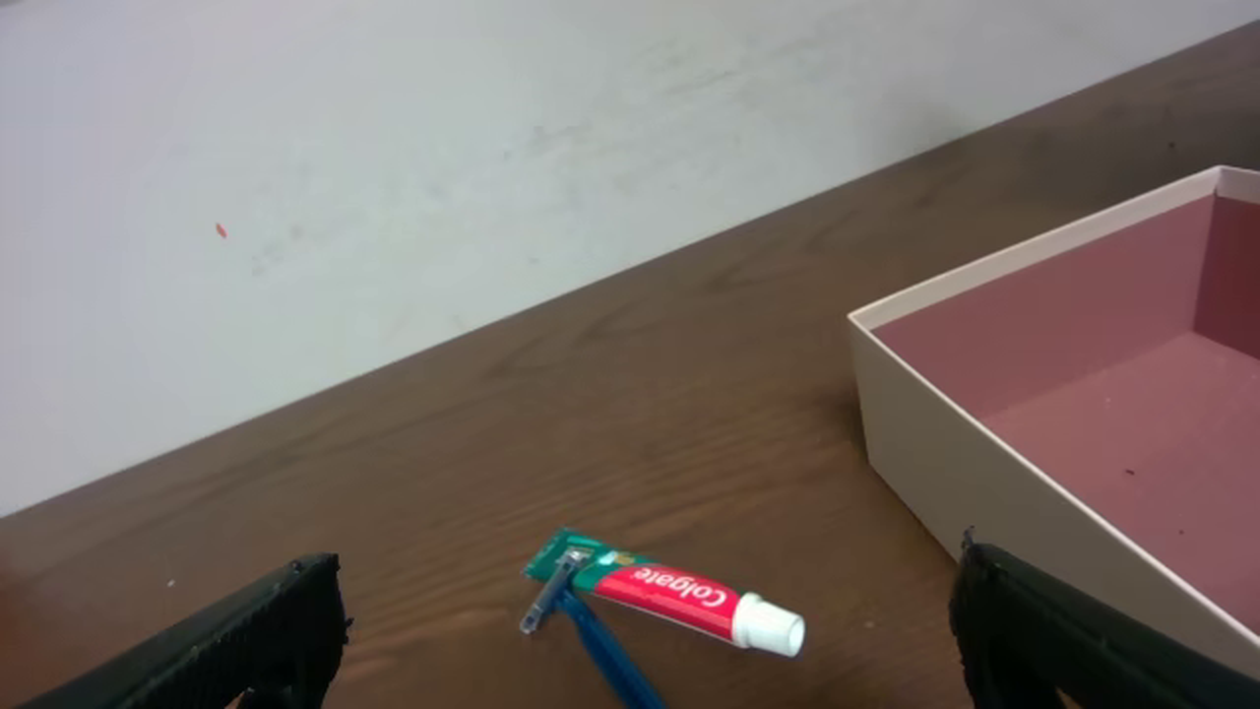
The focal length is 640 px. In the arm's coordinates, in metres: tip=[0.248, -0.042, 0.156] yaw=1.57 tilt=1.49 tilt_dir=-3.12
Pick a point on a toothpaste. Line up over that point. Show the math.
Toothpaste: at (619, 578)
Spot straight below the gripper: below the image
Error right in the image ≈ -0.049 m
Error up in the image ≈ 0.135 m
Image right, in the arm's axes = (cos(yaw), sin(yaw)) = (cos(1.57), sin(1.57)) = (0.001, 1.000)
Image up, in the arm's axes = (-sin(yaw), cos(yaw)) = (-1.000, 0.001)
Move = error right × image right + error up × image up = -0.049 × (0.001, 1.000) + 0.135 × (-1.000, 0.001) = (-0.135, -0.049) m
Target = tip + move = (0.248, -0.042) + (-0.135, -0.049) = (0.113, -0.091) m
Length of the move = √((-0.135)² + (-0.049)²) = 0.144 m
Already lined up (within 0.02 m)? 0.144 ≥ 0.02, so no
